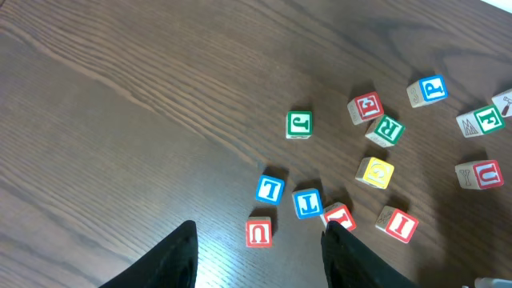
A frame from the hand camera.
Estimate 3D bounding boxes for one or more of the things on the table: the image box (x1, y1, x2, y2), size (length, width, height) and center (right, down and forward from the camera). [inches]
1. white letter block: [375, 206, 418, 243], [1.3, 1.2, 1.2], [6.7, 3.8, 12.5] in
2. white letter block: [455, 160, 504, 190], [1.3, 1.3, 1.2], [10.8, 1.5, 12.5] in
3. yellow letter block: [355, 157, 394, 189], [1.3, 1.3, 1.2], [5.7, 1.5, 12.8] in
4. green letter block: [366, 115, 406, 148], [1.3, 1.2, 1.2], [6.4, -0.6, 13.0] in
5. red letter block: [347, 92, 384, 125], [1.3, 1.3, 1.2], [5.5, -1.7, 13.2] in
6. green letter block: [286, 111, 313, 139], [1.2, 1.2, 1.2], [2.1, -0.8, 13.2] in

